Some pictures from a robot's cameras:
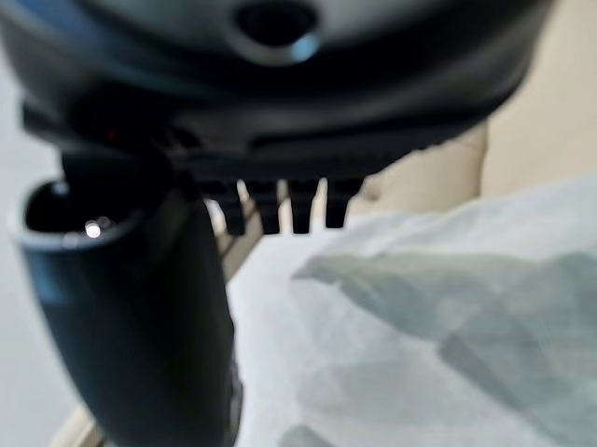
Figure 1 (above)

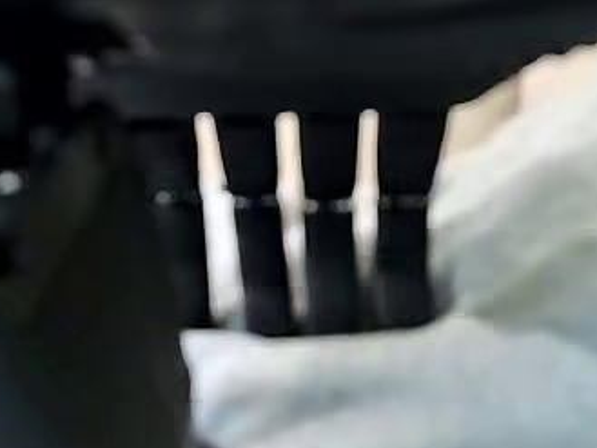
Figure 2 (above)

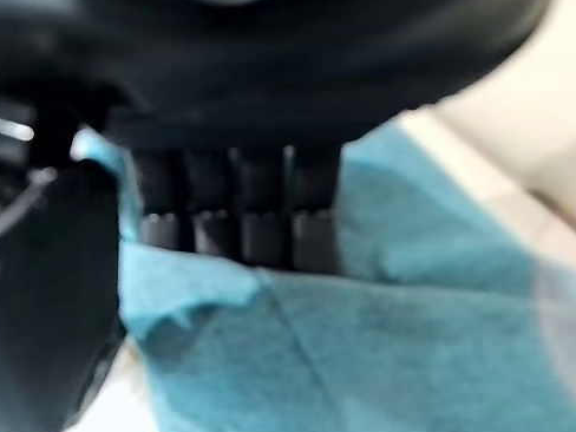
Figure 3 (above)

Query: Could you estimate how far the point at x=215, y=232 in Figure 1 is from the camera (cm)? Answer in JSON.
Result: {"estimate_cm": 7.4}
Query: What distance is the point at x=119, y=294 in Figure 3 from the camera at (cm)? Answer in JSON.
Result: {"estimate_cm": 7.6}
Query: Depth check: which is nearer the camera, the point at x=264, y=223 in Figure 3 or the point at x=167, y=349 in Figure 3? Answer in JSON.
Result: {"estimate": "point at x=167, y=349 in Figure 3"}
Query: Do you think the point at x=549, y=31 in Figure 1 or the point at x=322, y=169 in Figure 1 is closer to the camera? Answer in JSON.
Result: {"estimate": "point at x=322, y=169 in Figure 1"}
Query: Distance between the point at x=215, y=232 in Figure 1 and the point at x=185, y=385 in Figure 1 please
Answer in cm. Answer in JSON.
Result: {"estimate_cm": 3.7}
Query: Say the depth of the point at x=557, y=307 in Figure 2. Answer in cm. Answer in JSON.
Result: {"estimate_cm": 10.9}
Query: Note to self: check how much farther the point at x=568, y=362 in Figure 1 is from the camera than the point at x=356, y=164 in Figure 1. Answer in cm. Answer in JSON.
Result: {"estimate_cm": 2.1}
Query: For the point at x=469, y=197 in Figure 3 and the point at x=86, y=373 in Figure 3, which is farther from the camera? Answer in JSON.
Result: {"estimate": "point at x=469, y=197 in Figure 3"}
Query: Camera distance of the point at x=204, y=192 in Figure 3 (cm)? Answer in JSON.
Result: {"estimate_cm": 10.8}
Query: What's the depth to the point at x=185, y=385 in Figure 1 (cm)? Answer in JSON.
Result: {"estimate_cm": 6.5}
